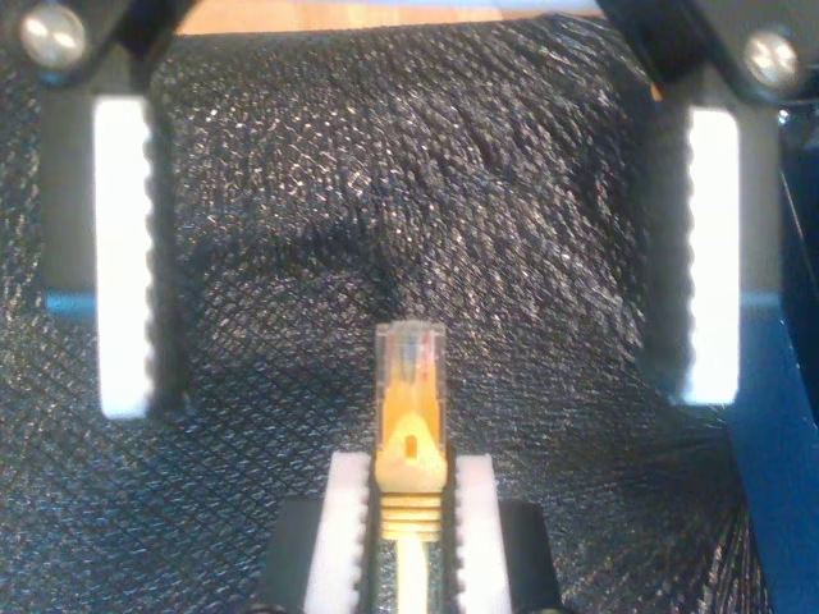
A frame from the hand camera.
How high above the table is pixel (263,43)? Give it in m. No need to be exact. about 0.00 m
